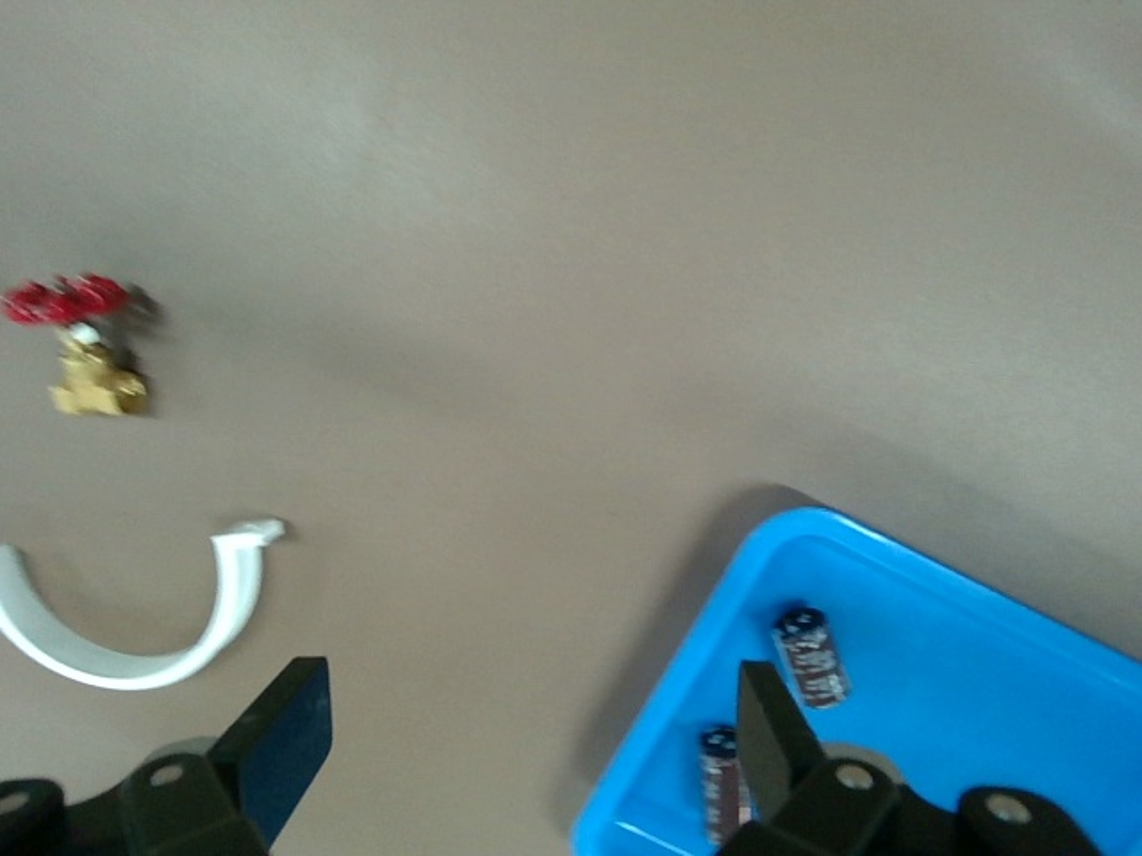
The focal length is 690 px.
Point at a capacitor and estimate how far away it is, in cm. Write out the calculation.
Position in the image: (803, 637)
Opposite edges: (793, 610), (829, 707)
Apparent span = sqrt((829 - 793)^2 + (707 - 610)^2) = 103 px
True span: about 5.2 cm
Depth = focal length * true span / apparent span = 690 * 5.2 / 103 = 34.8 cm
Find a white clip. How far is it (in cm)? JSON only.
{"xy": [33, 628], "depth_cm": 41.0}
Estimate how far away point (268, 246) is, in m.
0.37
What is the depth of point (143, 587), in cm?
41.6
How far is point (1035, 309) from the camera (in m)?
0.35
